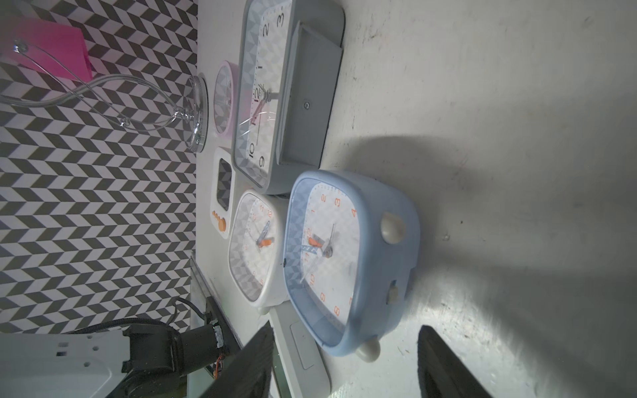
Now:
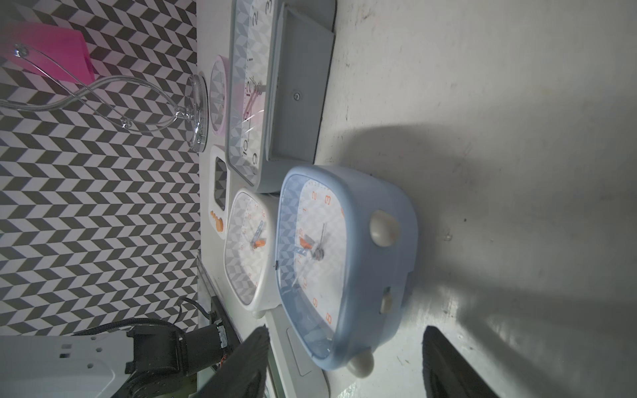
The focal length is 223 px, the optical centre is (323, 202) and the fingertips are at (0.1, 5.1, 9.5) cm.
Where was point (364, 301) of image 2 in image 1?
[373, 292]
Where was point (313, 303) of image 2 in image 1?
[321, 298]
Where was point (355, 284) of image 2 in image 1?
[366, 277]
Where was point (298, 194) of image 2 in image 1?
[306, 197]
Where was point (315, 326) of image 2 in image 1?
[322, 318]
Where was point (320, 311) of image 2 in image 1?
[328, 304]
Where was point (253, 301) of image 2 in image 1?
[260, 298]
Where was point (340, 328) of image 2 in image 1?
[352, 316]
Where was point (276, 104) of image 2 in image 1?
[288, 112]
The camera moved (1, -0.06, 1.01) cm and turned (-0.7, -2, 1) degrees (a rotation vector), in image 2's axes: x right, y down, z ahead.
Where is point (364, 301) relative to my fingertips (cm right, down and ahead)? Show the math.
In image 1: (373, 292)
Lens distortion: small
Corrected for the turn = (373, 292) rotated by (0.7, 2, -1) degrees = (383, 289)
Shift in x = 383 − 364 = 19 px
Pixels from centre = 383 − 323 = 60 px
Depth = (focal length × move right − pixels from centre × move ahead) / shift = (223 × 1 − 60 × 1.01) / 19 = (223 − 60.6) / 19 = 162.4 / 19 = 8.5 cm
Right of the camera ≈ 1.6 cm
Down from the camera ≈ 3.5 cm
Offset = (right, down, depth) − fingertips = (1.6, 3.5, 8.5) − (0.1, 5.1, 9.5) = (1.5, -1.6, -1.0) cm
Between the fingers? no
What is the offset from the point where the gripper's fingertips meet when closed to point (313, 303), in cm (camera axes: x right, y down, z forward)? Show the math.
In image 1: (321, 298)
Lens distortion: small
Corrected for the turn = (321, 298) rotated by (0.7, 2, -1) degrees = (330, 295)
Shift in x = 330 − 313 = 17 px
Pixels from centre = 330 − 323 = 7 px
Depth = (focal length × move right − pixels from centre × move ahead) / shift = (223 × 1 − 7 × 1.01) / 17 = (223 − 7.07) / 17 = 215.93 / 17 = 12.7 cm
Right of the camera ≈ -0.6 cm
Down from the camera ≈ 5.4 cm
Offset = (right, down, depth) − fingertips = (-0.6, 5.4, 12.7) − (0.1, 5.1, 9.5) = (-0.7, 0.3, 3.2) cm
Between the fingers? no
